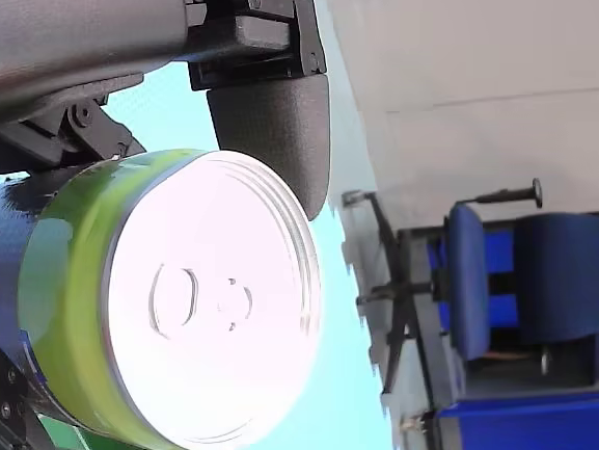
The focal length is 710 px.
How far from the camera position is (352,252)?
2.134 meters

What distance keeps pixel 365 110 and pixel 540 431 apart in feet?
5.129

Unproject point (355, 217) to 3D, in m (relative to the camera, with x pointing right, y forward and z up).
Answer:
(0.175, 2.189, 0.023)

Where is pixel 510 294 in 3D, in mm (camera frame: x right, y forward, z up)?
(709, 2227, -224)

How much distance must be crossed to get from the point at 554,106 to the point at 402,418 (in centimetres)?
124.0

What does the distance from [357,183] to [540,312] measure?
73.1 cm

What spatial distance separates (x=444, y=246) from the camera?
6.429ft

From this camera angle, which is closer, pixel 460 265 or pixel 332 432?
pixel 332 432

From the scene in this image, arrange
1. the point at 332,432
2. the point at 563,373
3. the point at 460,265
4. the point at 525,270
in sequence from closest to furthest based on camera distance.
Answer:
the point at 332,432, the point at 460,265, the point at 525,270, the point at 563,373

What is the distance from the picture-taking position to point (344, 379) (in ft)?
1.890

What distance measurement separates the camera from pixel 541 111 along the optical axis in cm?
210.8

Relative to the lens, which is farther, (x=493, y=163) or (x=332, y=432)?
(x=493, y=163)

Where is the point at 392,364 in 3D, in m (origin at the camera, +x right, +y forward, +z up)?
(0.288, 2.088, -0.420)

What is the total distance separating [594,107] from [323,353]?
72.45 inches

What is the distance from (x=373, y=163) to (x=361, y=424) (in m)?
1.836

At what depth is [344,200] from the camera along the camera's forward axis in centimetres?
209.6

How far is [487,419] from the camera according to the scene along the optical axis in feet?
9.123

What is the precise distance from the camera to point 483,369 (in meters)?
2.785

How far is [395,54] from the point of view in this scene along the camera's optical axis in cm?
219.2

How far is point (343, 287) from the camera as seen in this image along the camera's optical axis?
0.593 metres

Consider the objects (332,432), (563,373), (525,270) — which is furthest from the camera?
(563,373)

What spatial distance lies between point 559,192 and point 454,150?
39.8 cm
